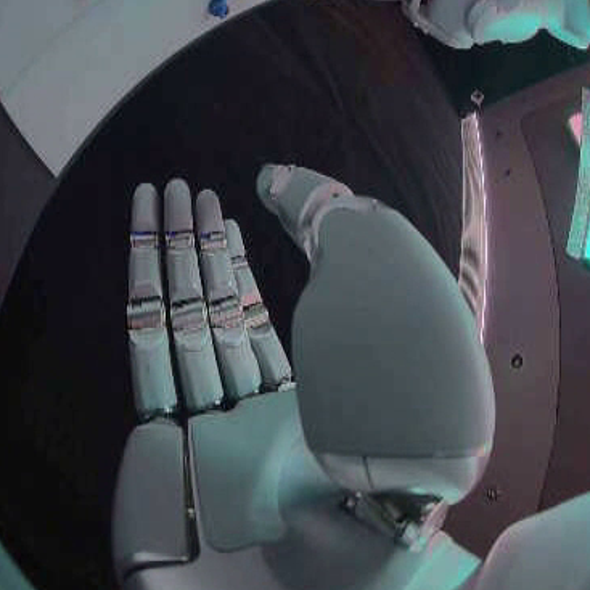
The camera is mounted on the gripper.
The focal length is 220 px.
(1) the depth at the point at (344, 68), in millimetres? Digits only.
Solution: 732
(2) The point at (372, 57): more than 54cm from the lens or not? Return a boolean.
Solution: True
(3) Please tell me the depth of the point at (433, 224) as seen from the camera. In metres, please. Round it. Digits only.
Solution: 1.09
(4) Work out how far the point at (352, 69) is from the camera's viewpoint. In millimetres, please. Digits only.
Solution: 765
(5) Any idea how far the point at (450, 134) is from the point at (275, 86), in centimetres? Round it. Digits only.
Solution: 185
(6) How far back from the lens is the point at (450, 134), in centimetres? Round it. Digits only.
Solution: 143
